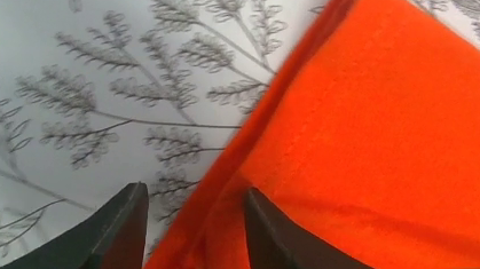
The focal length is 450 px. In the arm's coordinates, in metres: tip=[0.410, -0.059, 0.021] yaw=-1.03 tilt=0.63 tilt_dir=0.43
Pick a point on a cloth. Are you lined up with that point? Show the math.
Cloth: at (400, 144)
Going straight down, the gripper lands at: (191, 193)
Offset right in the picture ≈ 0.067 m
Offset up in the picture ≈ 0.018 m
Picture right, in the arm's axes = (cos(yaw), sin(yaw)) = (cos(-1.03), sin(-1.03)) = (0.515, -0.857)
Picture up, in the arm's axes = (-sin(yaw), cos(yaw)) = (0.857, 0.515)
Move = offset right × picture right + offset up × picture up = 0.067 × (0.515, -0.857) + 0.018 × (0.857, 0.515) = (0.050, -0.048) m
New position = tip + move = (0.410, -0.059) + (0.050, -0.048) = (0.460, -0.107) m
Length of the move = √(0.050² + (-0.048)²) = 0.069 m
Lined up (within 0.02 m)? 0.069 ≥ 0.02, so no
